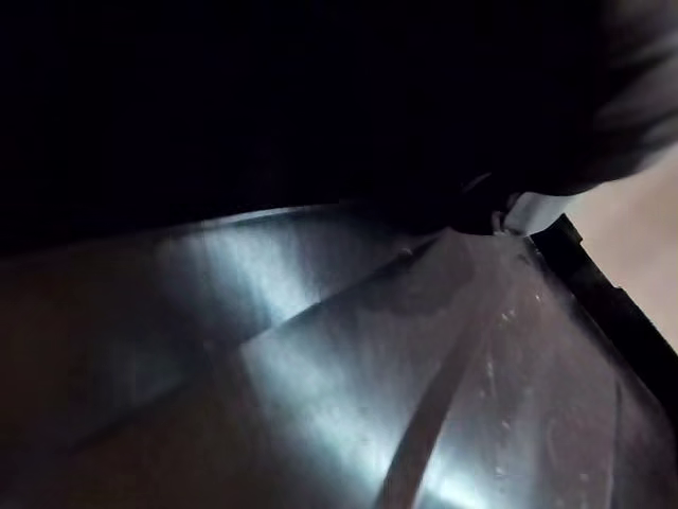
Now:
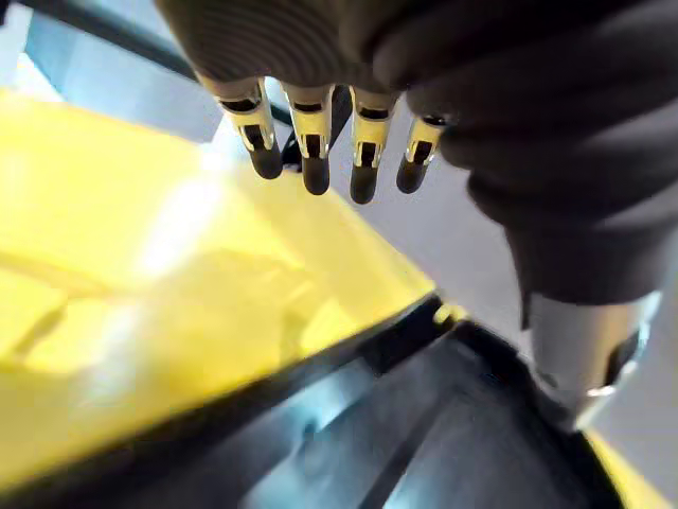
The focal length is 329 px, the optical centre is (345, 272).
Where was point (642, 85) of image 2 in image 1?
on the gripper
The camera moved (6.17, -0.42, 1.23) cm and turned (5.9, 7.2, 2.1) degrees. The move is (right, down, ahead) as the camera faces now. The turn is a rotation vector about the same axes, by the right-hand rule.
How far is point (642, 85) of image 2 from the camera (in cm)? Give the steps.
Same point in image 1: it moves with the camera, so can't triangulate
Depth by eye ≈ 4.1 cm
